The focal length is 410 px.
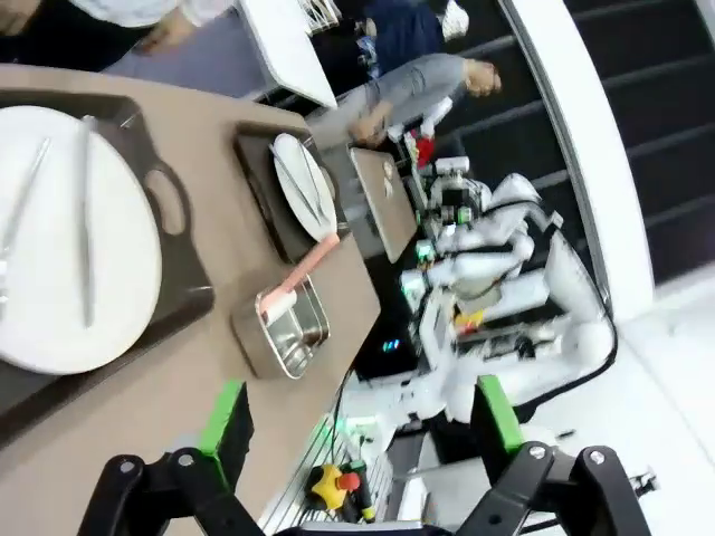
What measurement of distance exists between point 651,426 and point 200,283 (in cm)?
319.5

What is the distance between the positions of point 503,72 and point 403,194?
7.836 ft

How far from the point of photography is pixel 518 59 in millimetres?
3789

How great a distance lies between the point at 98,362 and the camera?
29.8 centimetres

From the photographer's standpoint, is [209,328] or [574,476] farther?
[209,328]

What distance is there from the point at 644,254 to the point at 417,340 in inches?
126.41

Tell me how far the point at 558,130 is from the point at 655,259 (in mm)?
1776

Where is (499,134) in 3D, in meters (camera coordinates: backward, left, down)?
(-4.097, -1.570, -1.534)

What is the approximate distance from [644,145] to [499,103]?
1665 millimetres

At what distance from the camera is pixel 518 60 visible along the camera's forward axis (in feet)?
12.443

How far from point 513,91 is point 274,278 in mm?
4250

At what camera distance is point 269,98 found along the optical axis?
1.172 metres

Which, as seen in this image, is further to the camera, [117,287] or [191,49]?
[191,49]

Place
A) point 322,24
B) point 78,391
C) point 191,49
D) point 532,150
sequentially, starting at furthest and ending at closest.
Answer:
point 532,150 > point 191,49 > point 322,24 > point 78,391

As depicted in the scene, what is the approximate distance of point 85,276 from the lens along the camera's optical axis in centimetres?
31.9

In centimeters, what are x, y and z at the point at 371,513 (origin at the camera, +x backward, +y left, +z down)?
(-90.6, -3.7, 60.5)

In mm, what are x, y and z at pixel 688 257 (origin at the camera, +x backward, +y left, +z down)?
(-3420, -3669, -186)

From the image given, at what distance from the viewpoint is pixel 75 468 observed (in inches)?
9.91

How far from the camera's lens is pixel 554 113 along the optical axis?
3.744 metres

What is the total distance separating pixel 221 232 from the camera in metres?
0.563

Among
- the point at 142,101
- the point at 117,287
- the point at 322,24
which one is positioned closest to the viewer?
the point at 117,287

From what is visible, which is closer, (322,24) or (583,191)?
(322,24)

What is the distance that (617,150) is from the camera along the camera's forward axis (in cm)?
349.4
